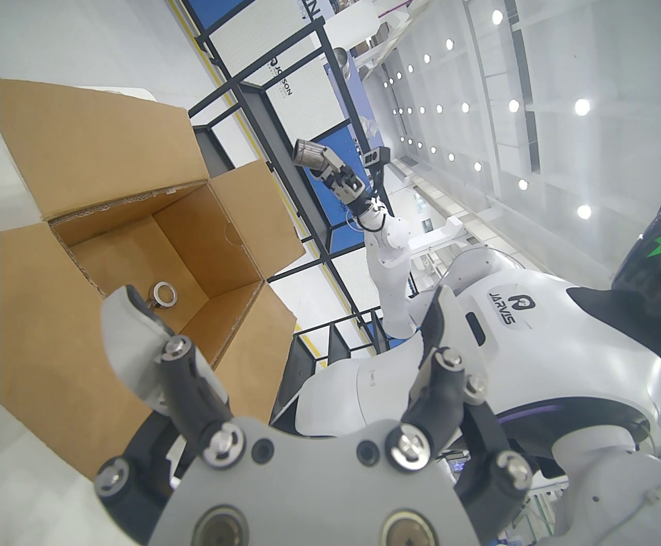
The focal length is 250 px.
Prompt: How far does point (297, 24) lie from the point of view of this shot? Tell me briefly.
Response: Around 7.4 ft.

Prompt: Okay, point (538, 440) versus point (199, 178): which one's closer to the camera? Answer in a sentence.
Response: Point (538, 440) is closer.

Prompt: Does point (555, 56) lie farther from the camera than point (550, 222)? (yes/no)
Response: no

Prompt: Tell me the distance between the camera and point (411, 156). Answer in a sentence.
Response: Point (411, 156) sits about 21.9 ft away.

